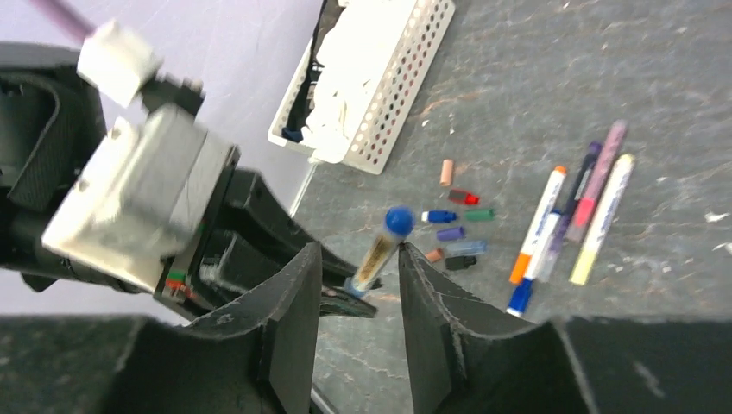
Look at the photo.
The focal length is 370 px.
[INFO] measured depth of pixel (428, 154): 19 inches.
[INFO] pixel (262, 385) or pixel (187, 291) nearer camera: Pixel (262, 385).
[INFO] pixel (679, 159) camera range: 12 inches.
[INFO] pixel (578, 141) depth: 14 inches.
